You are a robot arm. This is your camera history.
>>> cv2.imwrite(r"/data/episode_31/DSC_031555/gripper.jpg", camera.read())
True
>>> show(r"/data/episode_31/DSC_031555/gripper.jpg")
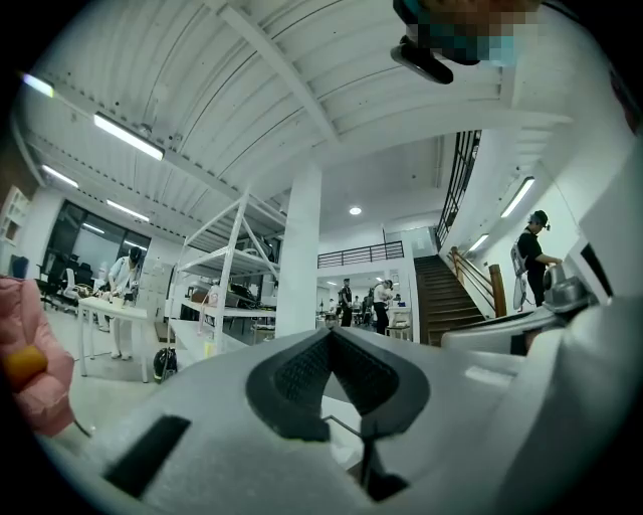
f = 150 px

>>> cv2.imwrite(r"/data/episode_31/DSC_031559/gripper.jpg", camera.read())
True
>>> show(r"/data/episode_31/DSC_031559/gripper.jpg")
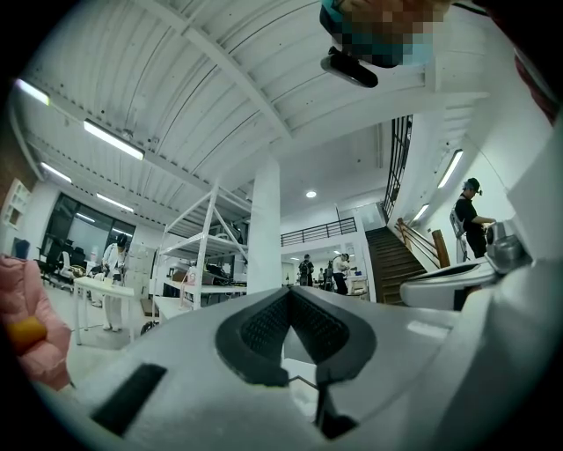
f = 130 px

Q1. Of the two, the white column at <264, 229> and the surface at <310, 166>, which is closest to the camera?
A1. The white column at <264, 229>

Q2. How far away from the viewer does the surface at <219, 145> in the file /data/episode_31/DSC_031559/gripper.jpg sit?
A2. 1.68 meters

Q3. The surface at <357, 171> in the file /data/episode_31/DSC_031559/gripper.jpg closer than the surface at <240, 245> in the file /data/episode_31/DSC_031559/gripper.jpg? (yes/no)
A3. No

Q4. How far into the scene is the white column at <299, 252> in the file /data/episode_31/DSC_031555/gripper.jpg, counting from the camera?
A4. 1.17 meters

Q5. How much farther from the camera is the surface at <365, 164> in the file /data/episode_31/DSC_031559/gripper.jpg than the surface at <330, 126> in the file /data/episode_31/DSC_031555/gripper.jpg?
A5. 4.11 meters

